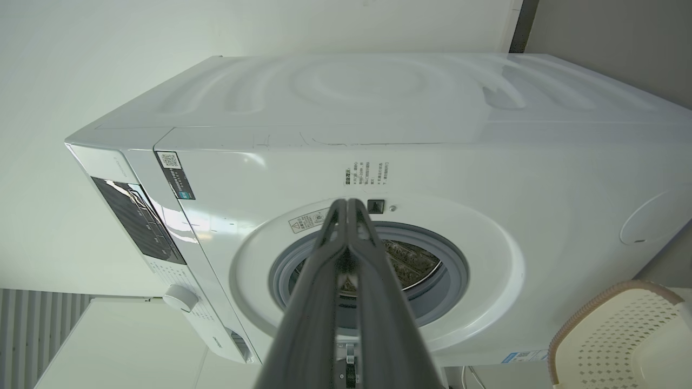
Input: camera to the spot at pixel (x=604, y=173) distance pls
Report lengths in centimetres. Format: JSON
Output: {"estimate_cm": 30.1}
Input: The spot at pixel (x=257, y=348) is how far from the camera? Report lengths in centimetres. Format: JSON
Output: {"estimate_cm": 58.7}
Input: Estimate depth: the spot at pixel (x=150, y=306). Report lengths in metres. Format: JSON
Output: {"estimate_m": 1.434}
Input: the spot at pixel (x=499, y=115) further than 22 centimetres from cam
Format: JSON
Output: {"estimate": true}
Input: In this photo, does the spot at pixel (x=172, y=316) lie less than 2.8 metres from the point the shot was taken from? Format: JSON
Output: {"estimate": true}
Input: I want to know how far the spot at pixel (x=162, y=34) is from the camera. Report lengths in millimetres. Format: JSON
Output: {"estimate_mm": 764}
